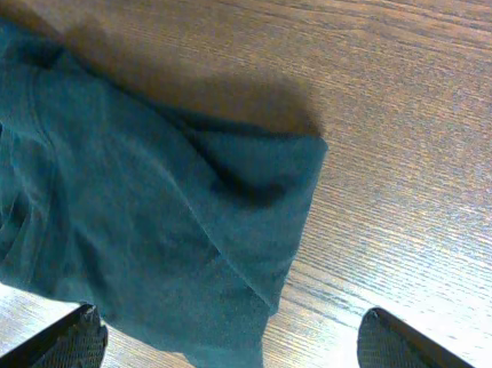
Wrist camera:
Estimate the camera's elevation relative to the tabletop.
8.8 inches
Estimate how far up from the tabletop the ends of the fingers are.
5.5 inches
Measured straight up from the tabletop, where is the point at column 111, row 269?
0.6 inches
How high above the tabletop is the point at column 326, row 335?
0.0 inches
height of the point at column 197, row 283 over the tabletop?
0.6 inches
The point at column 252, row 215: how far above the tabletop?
0.9 inches
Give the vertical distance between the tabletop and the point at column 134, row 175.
0.8 inches
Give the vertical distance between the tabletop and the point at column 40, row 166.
1.0 inches
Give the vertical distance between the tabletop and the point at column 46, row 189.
1.0 inches
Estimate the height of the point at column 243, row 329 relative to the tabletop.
0.6 inches
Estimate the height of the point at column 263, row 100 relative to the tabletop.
0.0 inches
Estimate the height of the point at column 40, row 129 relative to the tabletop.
1.3 inches
